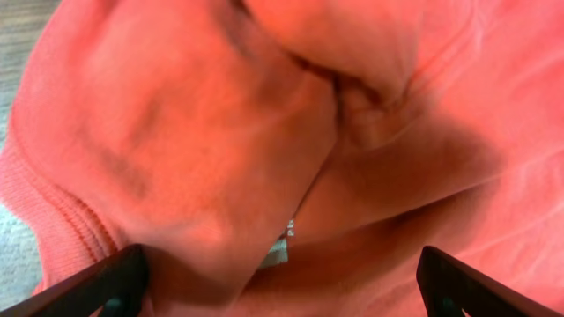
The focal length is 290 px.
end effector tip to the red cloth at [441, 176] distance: 0.088 m
